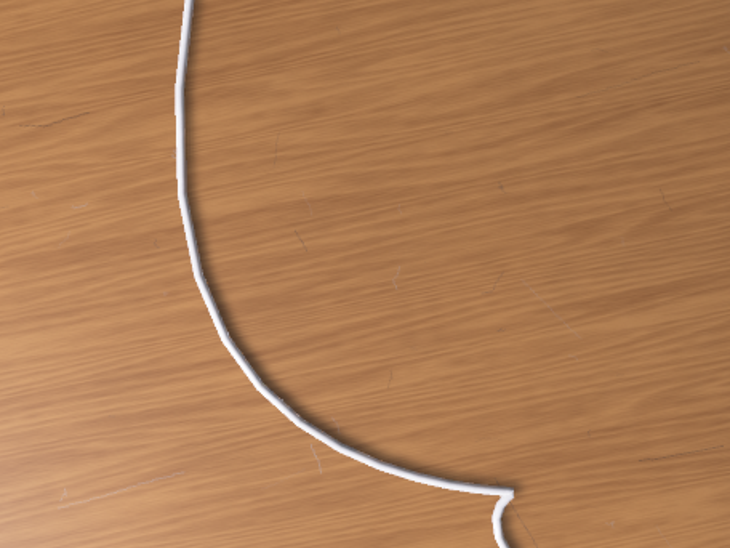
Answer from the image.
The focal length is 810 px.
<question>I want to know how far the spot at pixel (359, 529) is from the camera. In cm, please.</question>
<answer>36.4 centimetres, roughly.</answer>
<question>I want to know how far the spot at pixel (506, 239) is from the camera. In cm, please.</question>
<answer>36.8 centimetres, roughly.</answer>
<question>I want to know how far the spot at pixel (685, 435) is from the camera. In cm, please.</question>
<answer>37.0 centimetres, roughly.</answer>
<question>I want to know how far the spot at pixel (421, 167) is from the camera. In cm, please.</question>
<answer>36.7 centimetres, roughly.</answer>
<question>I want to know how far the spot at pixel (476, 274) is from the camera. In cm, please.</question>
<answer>36.7 centimetres, roughly.</answer>
